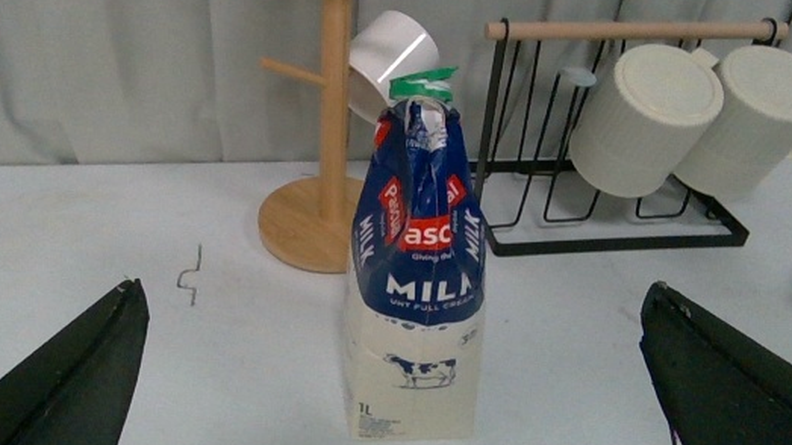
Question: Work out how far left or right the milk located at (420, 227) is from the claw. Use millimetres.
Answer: right 30 millimetres

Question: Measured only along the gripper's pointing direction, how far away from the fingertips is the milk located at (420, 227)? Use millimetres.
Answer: 130 millimetres

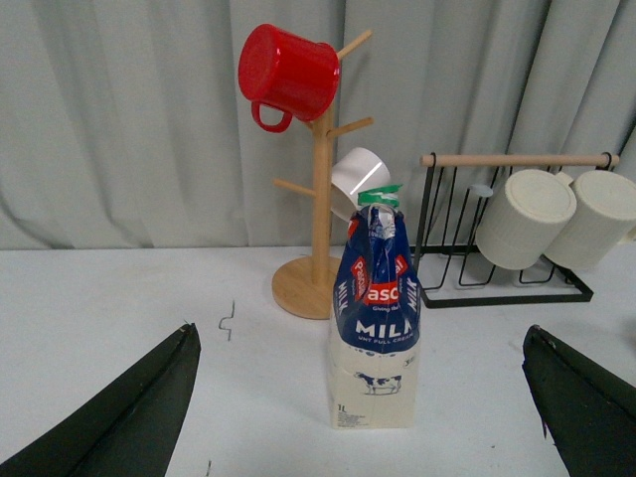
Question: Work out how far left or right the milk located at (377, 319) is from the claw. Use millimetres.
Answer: right 31 millimetres

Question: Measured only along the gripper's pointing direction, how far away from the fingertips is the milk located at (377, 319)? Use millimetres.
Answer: 129 millimetres

